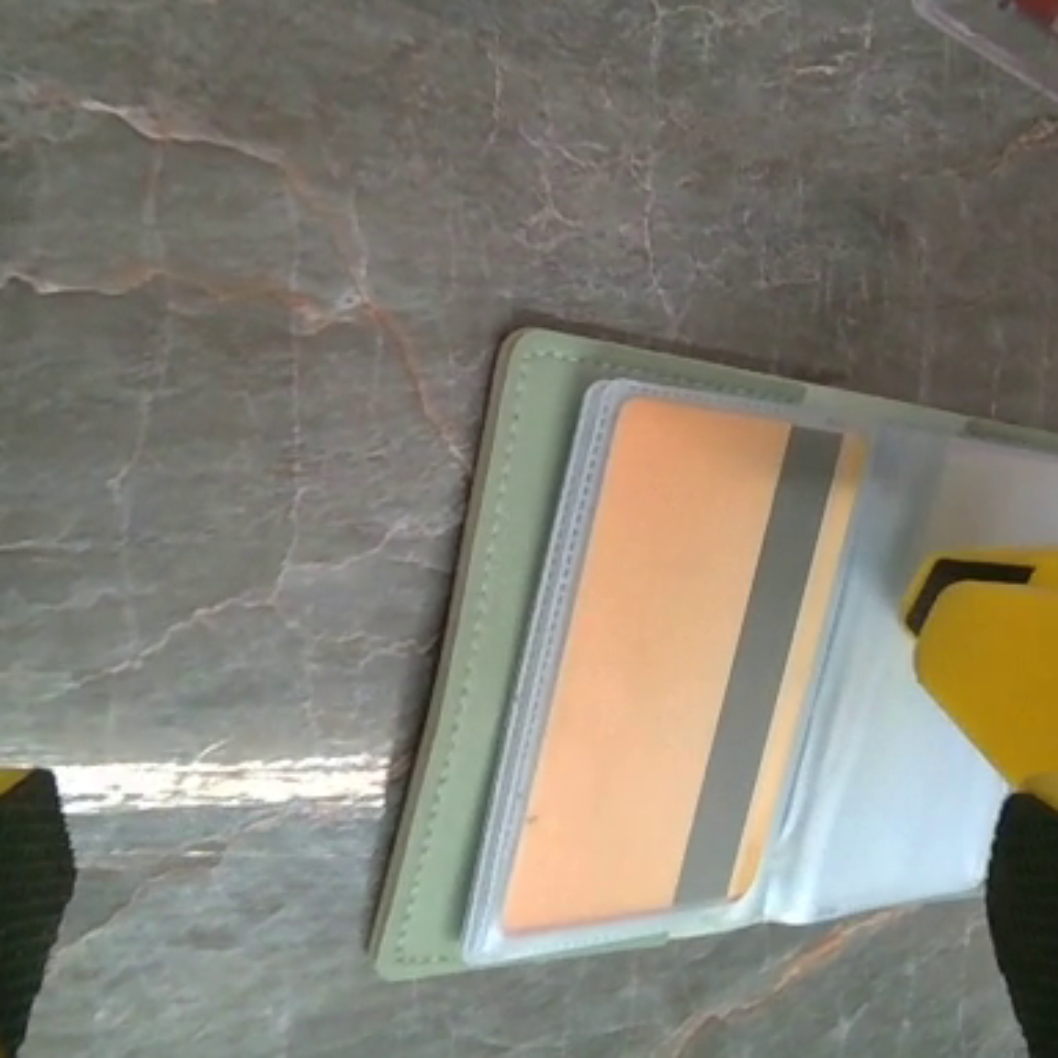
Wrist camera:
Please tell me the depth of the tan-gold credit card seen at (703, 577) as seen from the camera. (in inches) The camera is 6.9 in from the tan-gold credit card seen at (703, 577).
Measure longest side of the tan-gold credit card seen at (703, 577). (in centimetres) I'd guess 8.8 cm.
